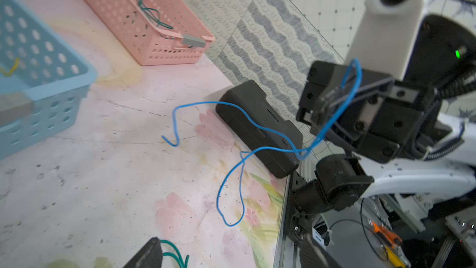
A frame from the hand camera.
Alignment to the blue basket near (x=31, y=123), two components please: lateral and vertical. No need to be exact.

Left by 176 millimetres, up by 31 millimetres.

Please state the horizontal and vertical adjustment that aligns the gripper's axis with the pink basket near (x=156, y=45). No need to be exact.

Left by 139 millimetres, up by 90 millimetres.

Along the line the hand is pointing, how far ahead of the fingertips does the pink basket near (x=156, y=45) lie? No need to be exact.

321 millimetres.

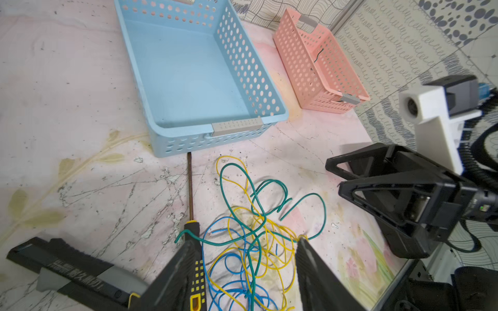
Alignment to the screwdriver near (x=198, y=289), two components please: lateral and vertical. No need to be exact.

Left by 50 millimetres, down by 116 millimetres.

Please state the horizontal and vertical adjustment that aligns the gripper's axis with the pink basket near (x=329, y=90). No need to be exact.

Right by 193 millimetres, up by 25 millimetres.

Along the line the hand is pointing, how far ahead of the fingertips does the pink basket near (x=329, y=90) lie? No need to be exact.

355 millimetres.

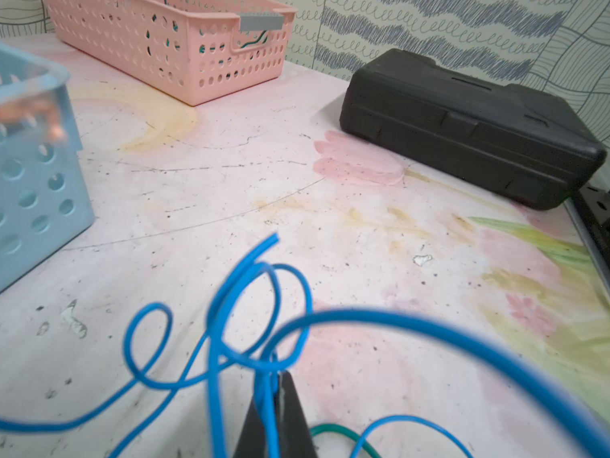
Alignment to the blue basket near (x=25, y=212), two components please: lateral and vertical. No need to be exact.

Left by 115 millimetres, up by 40 millimetres.

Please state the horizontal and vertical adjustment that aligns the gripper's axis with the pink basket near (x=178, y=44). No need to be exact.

Left by 94 millimetres, up by 124 millimetres.

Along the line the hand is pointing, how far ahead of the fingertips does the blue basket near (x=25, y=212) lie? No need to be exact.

55 millimetres.

